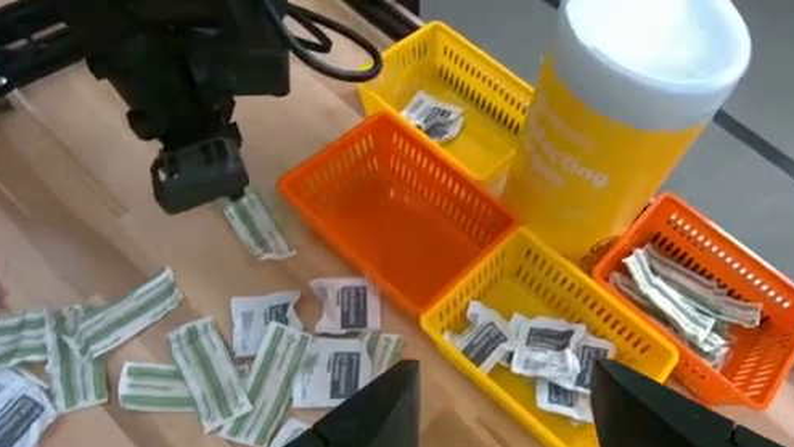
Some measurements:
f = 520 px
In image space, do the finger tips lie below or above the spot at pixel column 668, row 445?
Above
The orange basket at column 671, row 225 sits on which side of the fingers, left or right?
Right
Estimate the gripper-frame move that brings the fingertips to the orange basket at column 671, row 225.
Right by 16.3 cm / down by 4.9 cm / forward by 33.6 cm
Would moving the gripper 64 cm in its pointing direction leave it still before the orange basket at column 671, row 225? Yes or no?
No
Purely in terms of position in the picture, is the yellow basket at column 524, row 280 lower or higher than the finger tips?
Higher
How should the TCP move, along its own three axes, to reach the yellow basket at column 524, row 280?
Right by 3.8 cm / down by 8.8 cm / forward by 30.7 cm
